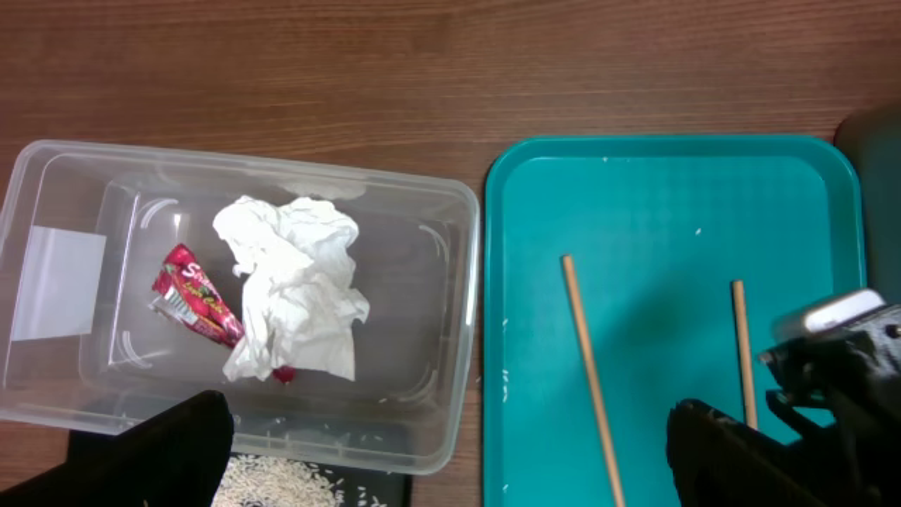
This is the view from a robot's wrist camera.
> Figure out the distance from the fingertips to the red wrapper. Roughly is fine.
about 328 millimeters
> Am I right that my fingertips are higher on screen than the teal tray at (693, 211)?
no
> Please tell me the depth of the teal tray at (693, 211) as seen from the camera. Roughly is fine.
about 386 millimeters
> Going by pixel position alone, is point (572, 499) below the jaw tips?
yes
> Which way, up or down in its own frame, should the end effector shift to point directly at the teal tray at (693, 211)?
down
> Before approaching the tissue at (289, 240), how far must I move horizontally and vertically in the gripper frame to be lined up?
left by 125 millimeters and down by 72 millimeters
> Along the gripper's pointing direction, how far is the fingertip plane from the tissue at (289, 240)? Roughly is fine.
about 249 millimeters
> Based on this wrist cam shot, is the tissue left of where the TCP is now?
yes
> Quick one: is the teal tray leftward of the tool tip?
no
